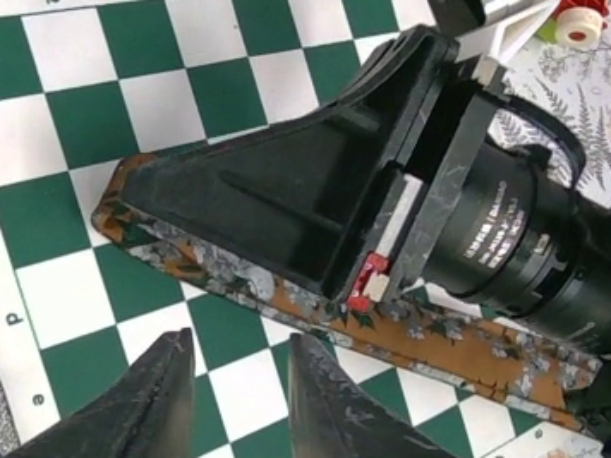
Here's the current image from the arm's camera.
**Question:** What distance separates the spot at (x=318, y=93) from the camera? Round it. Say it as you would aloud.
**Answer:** sixteen inches

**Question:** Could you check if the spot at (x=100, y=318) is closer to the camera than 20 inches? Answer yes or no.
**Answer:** yes

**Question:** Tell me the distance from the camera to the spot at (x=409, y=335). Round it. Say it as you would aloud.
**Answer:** sixteen inches

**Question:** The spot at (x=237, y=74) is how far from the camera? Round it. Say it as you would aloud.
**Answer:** fifteen inches

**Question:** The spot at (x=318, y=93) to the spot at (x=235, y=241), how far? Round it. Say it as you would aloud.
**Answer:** seven inches

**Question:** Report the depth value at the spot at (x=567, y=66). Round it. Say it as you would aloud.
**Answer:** twenty-one inches

